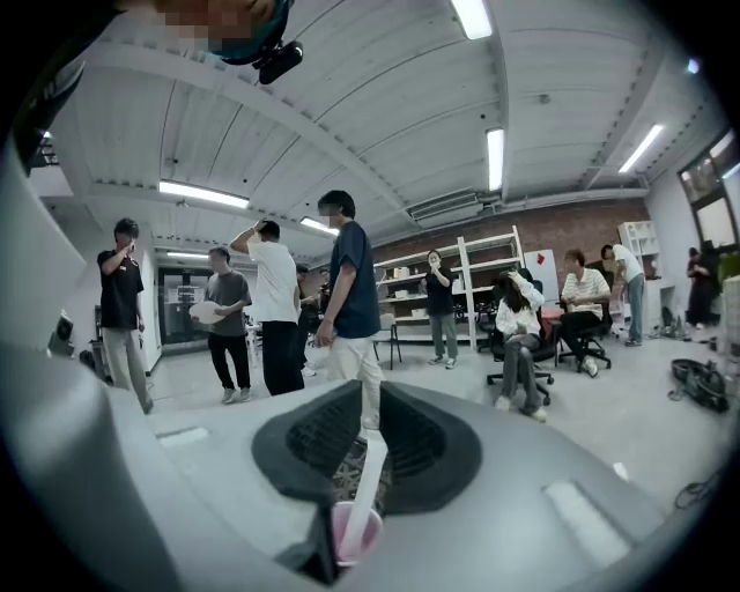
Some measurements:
Along the viewing direction, how far away is the spot at pixel (347, 313), in metres? Roughly is fine. Answer: 0.9
For the log: distance between the spot at pixel (392, 185) and the spot at pixel (421, 192), in metres? Roughly is fine. Answer: 0.6
Depth reading at the spot at pixel (413, 306), in metres? Roughly is fine. Answer: 3.9
Please report the distance between the lens and the spot at pixel (413, 162). Answer in metres. Roughly is fine. Answer: 2.1
I need the actual distance from the spot at pixel (413, 162) to the spot at pixel (413, 306), not the on-screen one. Answer in metres. Roughly is fine. Answer: 2.8
The spot at pixel (486, 224) to the spot at pixel (347, 313), how far, in metres? Roughly is fine. Answer: 3.7
please estimate depth for the spot at pixel (498, 230)
Answer in metres. Roughly is fine. Answer: 3.0
Tell me if the spot at pixel (392, 185) is beyond 1.7 m from the camera. Answer: yes
